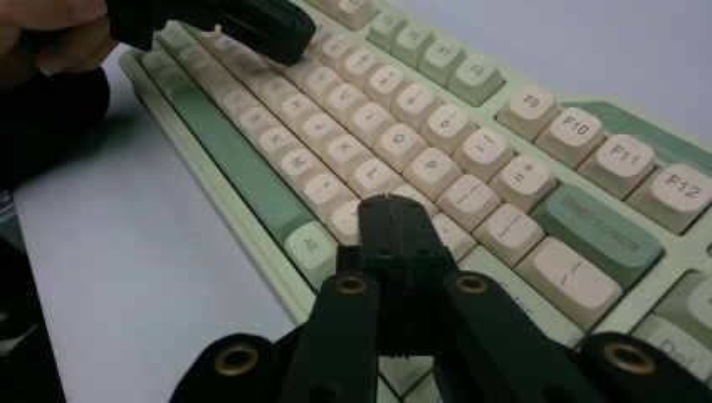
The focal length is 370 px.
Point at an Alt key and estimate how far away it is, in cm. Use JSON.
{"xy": [311, 245], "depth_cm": 13.9}
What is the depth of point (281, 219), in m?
0.148
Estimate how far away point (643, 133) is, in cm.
13.7
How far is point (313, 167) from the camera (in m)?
0.157
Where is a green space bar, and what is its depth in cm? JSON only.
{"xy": [234, 158], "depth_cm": 16.9}
